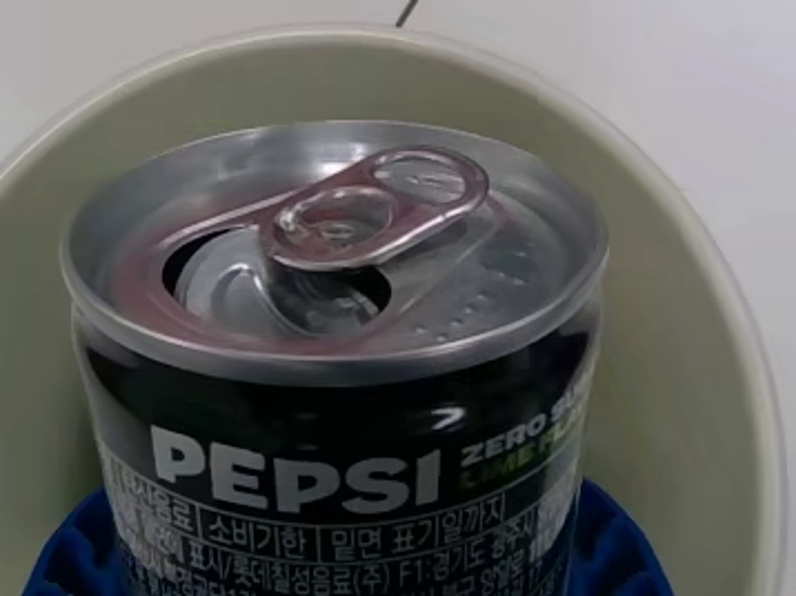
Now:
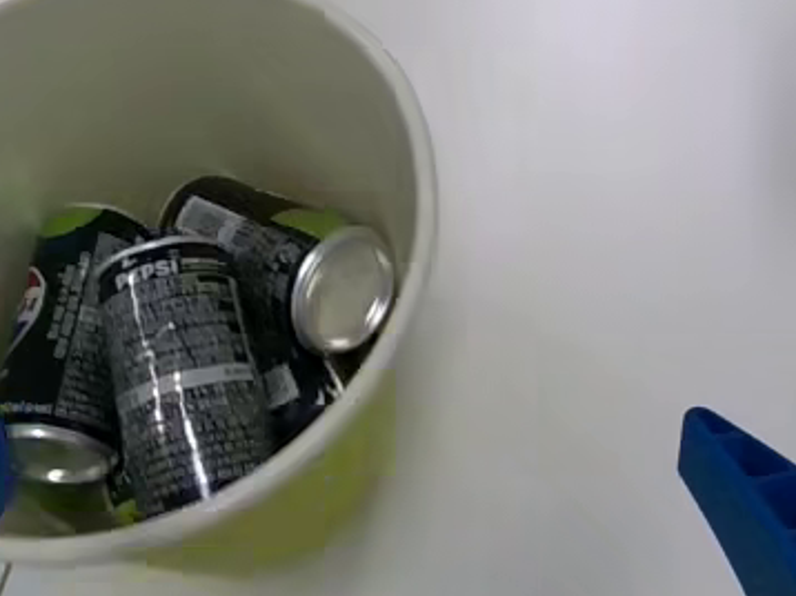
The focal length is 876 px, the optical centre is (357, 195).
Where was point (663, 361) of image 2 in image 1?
out of view
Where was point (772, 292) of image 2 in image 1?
out of view
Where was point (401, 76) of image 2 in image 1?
[753, 348]
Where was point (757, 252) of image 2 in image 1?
out of view
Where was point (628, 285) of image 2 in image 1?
out of view
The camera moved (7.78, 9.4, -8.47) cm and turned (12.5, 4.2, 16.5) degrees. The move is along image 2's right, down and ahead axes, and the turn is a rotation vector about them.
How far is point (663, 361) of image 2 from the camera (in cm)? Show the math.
Match in image 1: out of view, so can't triangulate
Depth ≈ 45.8 cm
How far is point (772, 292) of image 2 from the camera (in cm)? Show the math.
Match in image 1: out of view, so can't triangulate
Depth ≈ 47.2 cm
